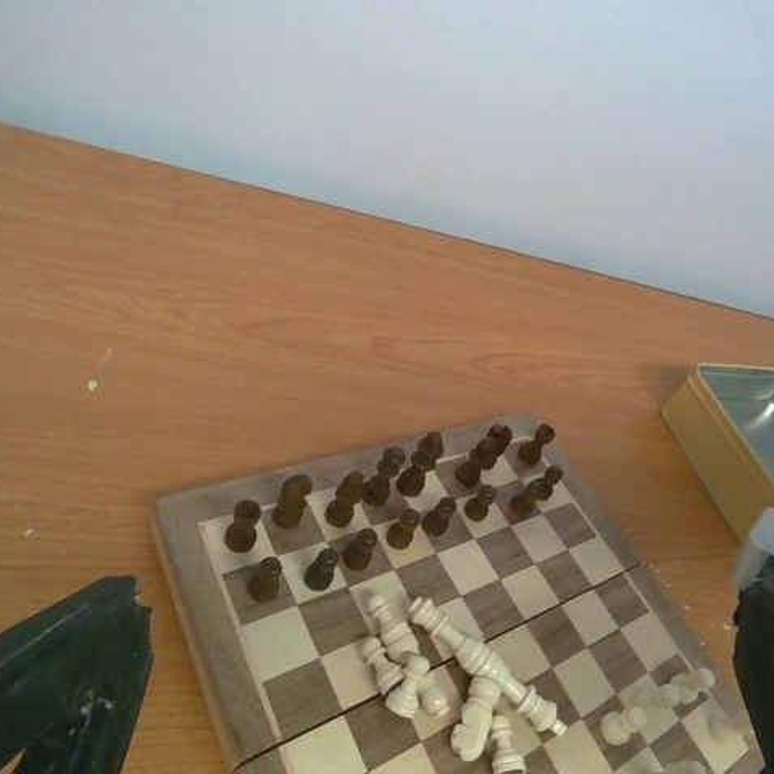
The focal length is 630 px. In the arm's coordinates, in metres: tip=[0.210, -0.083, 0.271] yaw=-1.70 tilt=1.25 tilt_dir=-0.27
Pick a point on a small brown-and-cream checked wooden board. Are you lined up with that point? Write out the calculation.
Small brown-and-cream checked wooden board: pixel (553, 587)
Spot straight below the gripper: below the picture
Error right in the picture ~ 0.170 m
Error up in the picture ~ 0.154 m
Picture right, in the arm's axes = (cos(yaw), sin(yaw)) = (cos(-1.70), sin(-1.70)) = (-0.129, -0.992)
Picture up, in the arm's axes = (-sin(yaw), cos(yaw)) = (0.992, -0.129)
Move = error right * picture right + error up * picture up = 0.170 * (-0.129, -0.992) + 0.154 * (0.992, -0.129) = (0.131, -0.189) m
Target = tip + move = (0.210, -0.083) + (0.131, -0.189) = (0.341, -0.272) m
Distance to move = sqrt(0.131**2 + (-0.189)**2) = 0.230 m
Lined up (within 0.02 m)? 0.230 >= 0.02, so no
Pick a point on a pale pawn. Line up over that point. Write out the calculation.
Pale pawn: pixel (624, 724)
Spot straight below the gripper: below the picture
Error right in the picture ~ 0.192 m
Error up in the picture ~ 0.070 m
Picture right, in the arm's axes = (cos(yaw), sin(yaw)) = (cos(-1.70), sin(-1.70)) = (-0.129, -0.992)
Picture up, in the arm's axes = (-sin(yaw), cos(yaw)) = (0.992, -0.129)
Move = error right * picture right + error up * picture up = 0.192 * (-0.129, -0.992) + 0.070 * (0.992, -0.129) = (0.045, -0.199) m
Target = tip + move = (0.210, -0.083) + (0.045, -0.199) = (0.255, -0.282) m
Distance to move = sqrt(0.045**2 + (-0.199)**2) = 0.204 m
Lined up already (within 0.02 m)? 0.204 >= 0.02, so no
